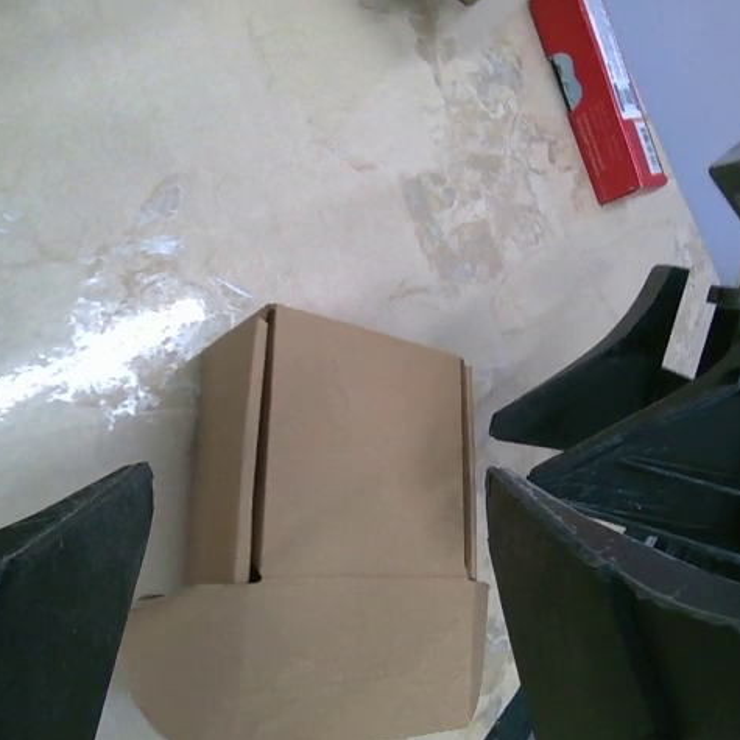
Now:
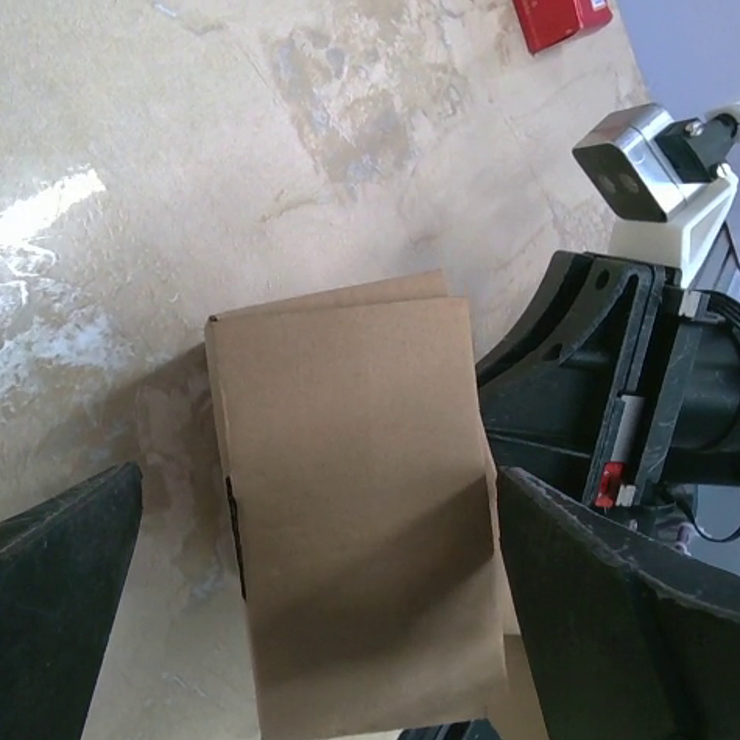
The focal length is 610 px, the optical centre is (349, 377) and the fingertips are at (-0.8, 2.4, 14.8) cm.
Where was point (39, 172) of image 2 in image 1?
[251, 245]
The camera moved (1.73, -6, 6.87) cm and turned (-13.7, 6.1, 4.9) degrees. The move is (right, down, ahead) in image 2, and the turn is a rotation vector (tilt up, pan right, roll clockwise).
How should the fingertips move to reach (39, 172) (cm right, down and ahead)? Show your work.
Match in image 1: (251, 245)
Lens distortion: small
With the camera's turn undone = (251, 245) rotated by (13.7, -6.1, -4.9) degrees = (152, 88)
Parallax in x = 152 - 39 = 113 px
Pixels from centre = 152 - 349 = -197 px
Depth = (focal length * move right - pixels from centre * move ahead) / parallax = (610 * 1.73 - (-197) * 6.87) / 113 = (1055.3 - (-1353.39)) / 113 = 2408.69 / 113 = 21.3 cm
Right of the camera: about -11.0 cm
Down from the camera: about -7.3 cm
Offset = (right, down, depth) - fingertips = (-11.0, -7.3, 21.3) - (-0.8, 2.4, 14.8) = (-10.2, -9.7, 6.5) cm
Between the fingers? no
